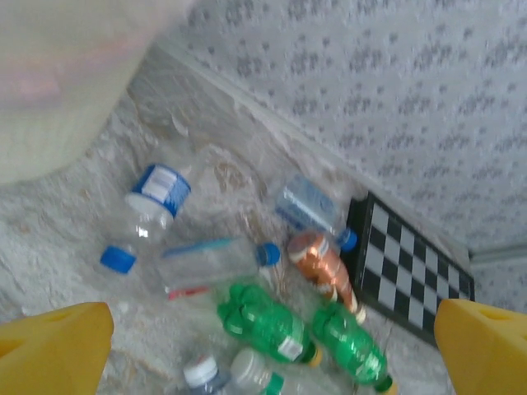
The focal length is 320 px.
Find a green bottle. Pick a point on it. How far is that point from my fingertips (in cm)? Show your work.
Where the fingertips would meet: pixel (272, 319), depth ≈ 9.3 cm
Green bottle: pixel (257, 320), depth ≈ 34.9 cm
Forward = object depth − fingertip depth = 34.9 − 9.3 = 25.6 cm
Right of the fingertips ≈ -1.2 cm
Down from the fingertips ≈ 9.8 cm
Straight-line distance = √(forward² + right² + down²) = √(25.6² + (-1.2)² + 9.8²) = 27.4 cm
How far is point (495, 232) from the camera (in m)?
0.773
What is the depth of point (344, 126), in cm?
57.3
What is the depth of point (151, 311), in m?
0.347
